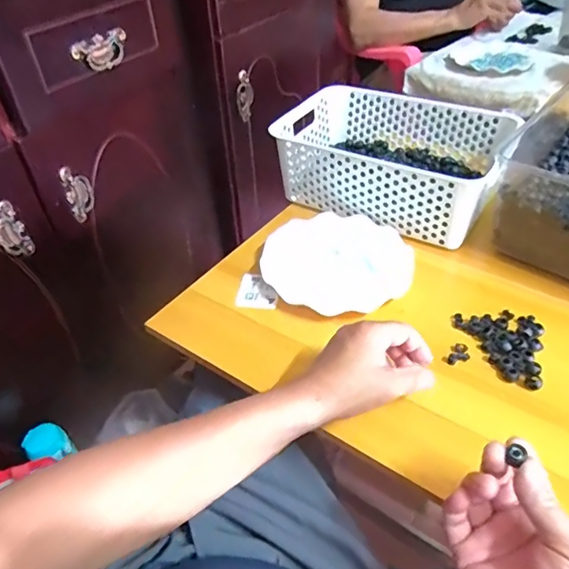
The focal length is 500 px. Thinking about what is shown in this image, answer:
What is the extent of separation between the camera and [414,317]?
569 millimetres

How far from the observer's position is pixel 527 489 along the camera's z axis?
322mm

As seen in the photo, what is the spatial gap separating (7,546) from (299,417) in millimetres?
212

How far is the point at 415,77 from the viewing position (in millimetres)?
1134

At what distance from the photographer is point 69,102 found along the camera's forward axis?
0.669 metres

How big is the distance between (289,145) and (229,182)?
0.335 m

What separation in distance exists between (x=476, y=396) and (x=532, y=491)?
0.592 feet

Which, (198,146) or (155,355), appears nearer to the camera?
(198,146)

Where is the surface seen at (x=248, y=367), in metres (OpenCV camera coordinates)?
(-0.039, 0.090, 0.537)

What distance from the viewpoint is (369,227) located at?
0.670m

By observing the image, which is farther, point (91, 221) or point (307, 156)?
point (91, 221)

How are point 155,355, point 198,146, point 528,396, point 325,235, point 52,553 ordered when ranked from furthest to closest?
point 155,355, point 198,146, point 325,235, point 528,396, point 52,553

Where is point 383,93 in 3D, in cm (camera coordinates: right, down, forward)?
(15.3, -29.6, 76.9)

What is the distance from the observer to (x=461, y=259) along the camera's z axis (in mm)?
650

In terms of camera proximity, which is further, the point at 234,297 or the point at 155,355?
the point at 155,355

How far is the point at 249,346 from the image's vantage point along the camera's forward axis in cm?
54.9

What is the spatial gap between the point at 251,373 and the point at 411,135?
0.475 metres

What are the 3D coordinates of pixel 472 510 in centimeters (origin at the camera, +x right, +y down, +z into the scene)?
(13.7, 16.5, 36.2)

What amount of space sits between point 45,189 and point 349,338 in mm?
511

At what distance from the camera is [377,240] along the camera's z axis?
65.2cm

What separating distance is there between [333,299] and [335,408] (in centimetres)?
19.3

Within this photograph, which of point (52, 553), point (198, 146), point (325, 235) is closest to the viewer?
point (52, 553)

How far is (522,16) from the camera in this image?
136.5 cm
